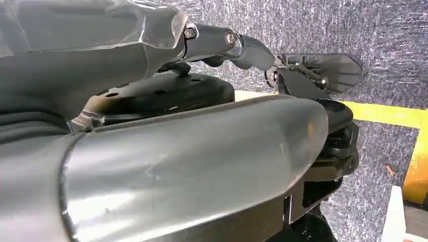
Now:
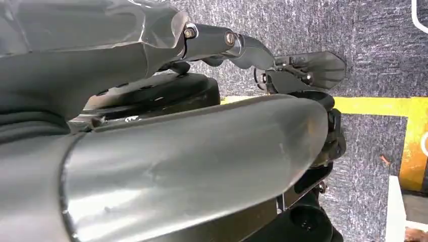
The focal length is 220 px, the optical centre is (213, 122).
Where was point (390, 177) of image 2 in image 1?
[393, 187]
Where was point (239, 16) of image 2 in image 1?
[255, 8]
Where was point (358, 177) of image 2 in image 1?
[360, 184]
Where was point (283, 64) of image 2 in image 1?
[296, 63]
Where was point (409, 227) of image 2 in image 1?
[408, 239]
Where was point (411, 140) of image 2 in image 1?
[419, 152]
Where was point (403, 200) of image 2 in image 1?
[404, 211]
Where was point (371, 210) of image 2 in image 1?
[369, 217]
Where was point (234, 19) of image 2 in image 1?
[249, 12]
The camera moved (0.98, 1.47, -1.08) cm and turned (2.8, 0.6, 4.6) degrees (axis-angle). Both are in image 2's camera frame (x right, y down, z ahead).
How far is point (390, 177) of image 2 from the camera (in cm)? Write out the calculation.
Match in image 1: (393, 187)
Lens distortion: small
With the camera's turn undone = (393, 187) rotated by (-2.8, -0.6, -4.6) degrees = (397, 183)
Parallax in x = 397 - 390 = 7 px, too small to triangulate
Depth ≈ 60.6 cm
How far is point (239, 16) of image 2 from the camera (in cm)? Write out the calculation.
Match in image 1: (255, 8)
Lens distortion: small
With the camera's turn undone = (255, 8) rotated by (-2.8, -0.6, -4.6) degrees = (243, 19)
Parallax in x = 243 - 239 = 4 px, too small to triangulate
Depth ≈ 67.3 cm
